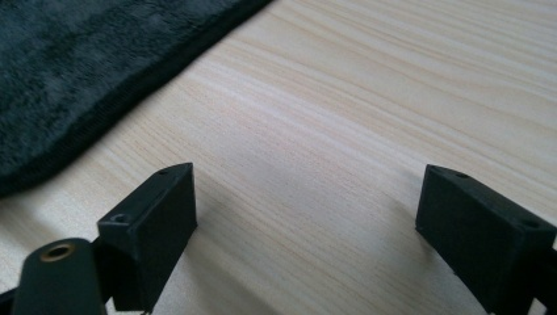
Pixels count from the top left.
Which is the far one, the spot at (x=20, y=62) or the spot at (x=246, y=250)?

The spot at (x=20, y=62).

Say whether the spot at (x=92, y=145) sits closer to the lens than the spot at (x=495, y=59) does. Answer yes or no.

Yes.

Guess how far the towel at (x=79, y=64) is from the lens.

13.5 cm.

Estimate how far from the lens the spot at (x=369, y=120) is.

12.5 cm.

At what distance from the camera does the spot at (x=101, y=80) appear?

13.0 cm.

Checking: how far is the spot at (x=166, y=141) from my camera right now?

11.9 cm.

